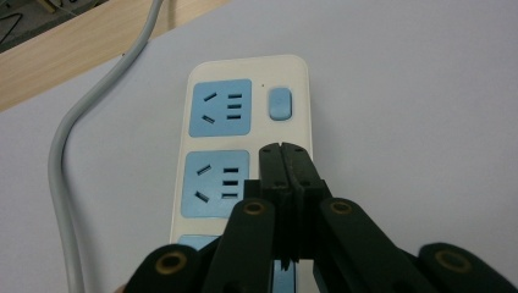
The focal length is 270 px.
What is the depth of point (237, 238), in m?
0.06
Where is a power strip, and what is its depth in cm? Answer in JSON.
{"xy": [247, 112], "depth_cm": 14.2}
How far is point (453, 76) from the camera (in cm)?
16.3
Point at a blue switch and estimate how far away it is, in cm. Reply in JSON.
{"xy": [279, 105], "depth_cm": 13.9}
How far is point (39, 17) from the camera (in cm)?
127.2
